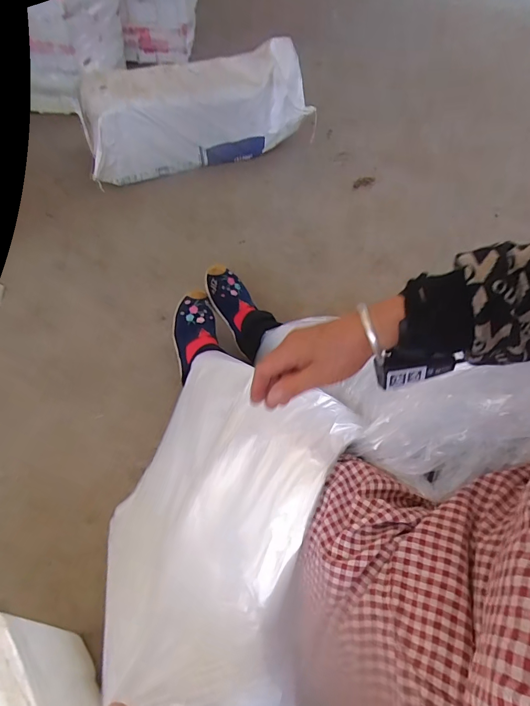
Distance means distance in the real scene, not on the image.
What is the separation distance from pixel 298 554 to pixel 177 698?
0.571 feet

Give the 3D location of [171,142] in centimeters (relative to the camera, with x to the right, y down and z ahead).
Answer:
(-32.4, -72.9, 138.3)

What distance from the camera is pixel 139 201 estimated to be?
1.282 m

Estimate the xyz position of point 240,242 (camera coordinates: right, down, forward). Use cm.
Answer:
(-8.0, -35.5, 127.9)

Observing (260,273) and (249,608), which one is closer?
(249,608)

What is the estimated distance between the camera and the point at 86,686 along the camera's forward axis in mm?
486

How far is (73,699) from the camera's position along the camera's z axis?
422 mm

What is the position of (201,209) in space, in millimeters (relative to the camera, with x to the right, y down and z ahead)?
(-210, -477, 1327)

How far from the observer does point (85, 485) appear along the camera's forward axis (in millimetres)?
743

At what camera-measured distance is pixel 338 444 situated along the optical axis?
45.1cm

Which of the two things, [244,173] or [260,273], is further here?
[244,173]

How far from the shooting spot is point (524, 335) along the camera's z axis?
33.4cm

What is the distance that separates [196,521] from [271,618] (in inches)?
5.27

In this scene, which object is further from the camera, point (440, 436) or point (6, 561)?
point (6, 561)

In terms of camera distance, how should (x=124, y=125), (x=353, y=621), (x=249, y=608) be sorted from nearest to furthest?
1. (x=353, y=621)
2. (x=249, y=608)
3. (x=124, y=125)

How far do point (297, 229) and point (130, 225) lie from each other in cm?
51.0

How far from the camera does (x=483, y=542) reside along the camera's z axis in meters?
0.328

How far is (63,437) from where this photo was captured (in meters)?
0.800

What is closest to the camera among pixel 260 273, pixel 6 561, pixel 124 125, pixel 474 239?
pixel 6 561

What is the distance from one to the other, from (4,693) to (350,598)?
324 millimetres

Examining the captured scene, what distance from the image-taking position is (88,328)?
0.960 m

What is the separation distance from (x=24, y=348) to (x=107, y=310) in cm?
21.3

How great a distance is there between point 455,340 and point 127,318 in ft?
2.695
